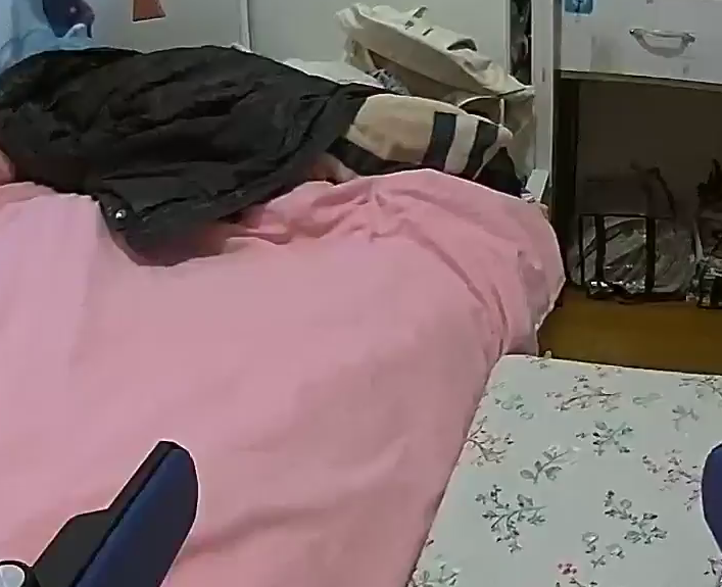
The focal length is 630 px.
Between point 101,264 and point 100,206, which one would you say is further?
point 100,206

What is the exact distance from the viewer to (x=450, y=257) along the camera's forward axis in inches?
25.43

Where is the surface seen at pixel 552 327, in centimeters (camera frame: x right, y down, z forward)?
(45.0, 8.1, 143.3)

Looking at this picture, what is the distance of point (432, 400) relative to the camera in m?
0.469

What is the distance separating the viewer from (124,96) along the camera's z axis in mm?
972

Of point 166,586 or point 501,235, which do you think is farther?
point 501,235

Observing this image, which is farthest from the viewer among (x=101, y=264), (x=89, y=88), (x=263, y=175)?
(x=89, y=88)

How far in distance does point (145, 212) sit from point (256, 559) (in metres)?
0.426

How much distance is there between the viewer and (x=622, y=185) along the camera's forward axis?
161.1cm

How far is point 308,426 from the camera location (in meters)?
0.396

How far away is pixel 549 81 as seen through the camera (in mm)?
1123

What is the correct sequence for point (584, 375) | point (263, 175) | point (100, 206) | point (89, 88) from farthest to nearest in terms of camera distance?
1. point (89, 88)
2. point (263, 175)
3. point (100, 206)
4. point (584, 375)

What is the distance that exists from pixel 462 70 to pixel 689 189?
3.060ft

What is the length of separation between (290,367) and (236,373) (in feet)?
0.130

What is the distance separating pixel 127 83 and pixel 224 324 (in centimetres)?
70.3

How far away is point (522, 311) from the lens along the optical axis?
0.612 metres

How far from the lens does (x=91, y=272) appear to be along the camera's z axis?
1.790ft

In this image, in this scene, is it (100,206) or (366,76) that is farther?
(366,76)

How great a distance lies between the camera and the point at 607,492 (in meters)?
0.382

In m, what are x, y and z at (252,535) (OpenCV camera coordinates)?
(-0.060, 0.127, 0.313)

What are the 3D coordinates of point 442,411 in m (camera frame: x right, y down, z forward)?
(0.060, 0.089, 0.464)

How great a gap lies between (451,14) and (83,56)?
0.740 m

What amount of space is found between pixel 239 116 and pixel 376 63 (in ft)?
1.337
